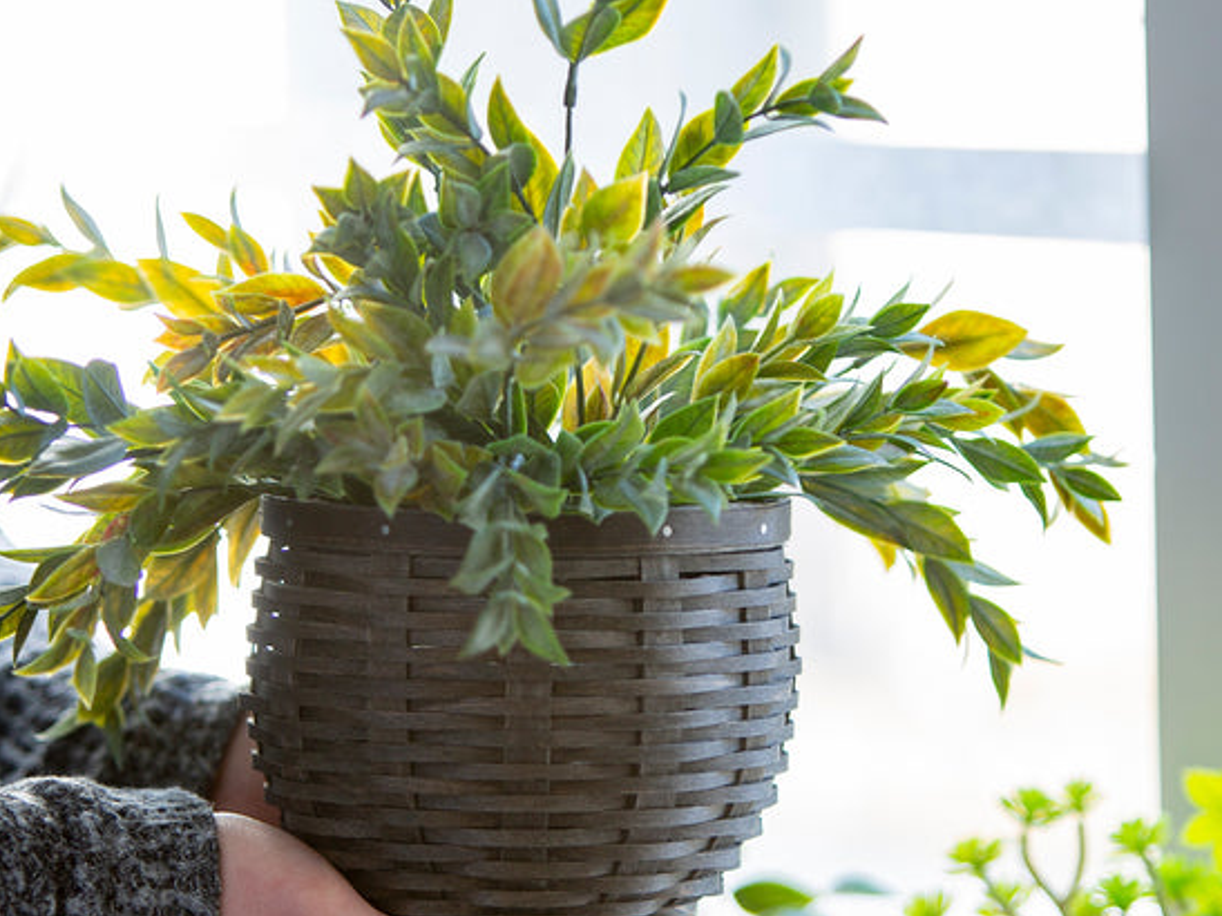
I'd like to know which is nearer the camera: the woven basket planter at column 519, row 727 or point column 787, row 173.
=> woven basket planter at column 519, row 727
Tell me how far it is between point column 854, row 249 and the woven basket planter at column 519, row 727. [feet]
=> 2.3
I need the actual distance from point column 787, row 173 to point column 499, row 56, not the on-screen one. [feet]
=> 0.6
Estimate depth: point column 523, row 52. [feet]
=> 4.8
